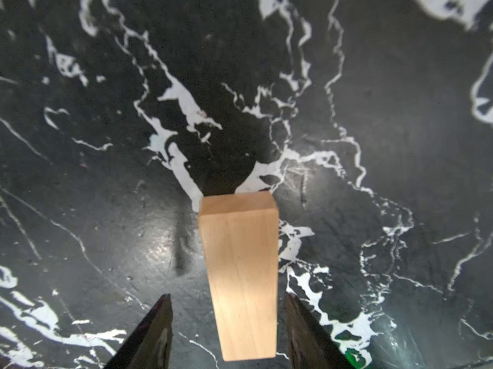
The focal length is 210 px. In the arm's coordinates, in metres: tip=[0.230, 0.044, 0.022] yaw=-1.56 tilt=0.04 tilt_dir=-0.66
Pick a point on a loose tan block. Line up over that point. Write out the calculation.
Loose tan block: at (241, 274)
Where the gripper would land: (231, 304)
Gap right in the image ≈ 0.004 m
Gap up in the image ≈ 0.019 m
Image right, in the arm's axes = (cos(yaw), sin(yaw)) = (cos(-1.56), sin(-1.56)) = (0.011, -1.000)
Image up, in the arm's axes = (-sin(yaw), cos(yaw)) = (1.000, 0.011)
Move = gap right × image right + gap up × image up = 0.004 × (0.011, -1.000) + 0.019 × (1.000, 0.011) = (0.019, -0.004) m
Target = tip + move = (0.230, 0.044) + (0.019, -0.004) = (0.249, 0.040) m
Distance to move = √(0.019² + (-0.004)²) = 0.019 m
Lined up before moving (within 0.02 m)? 0.019 < 0.02, so yes
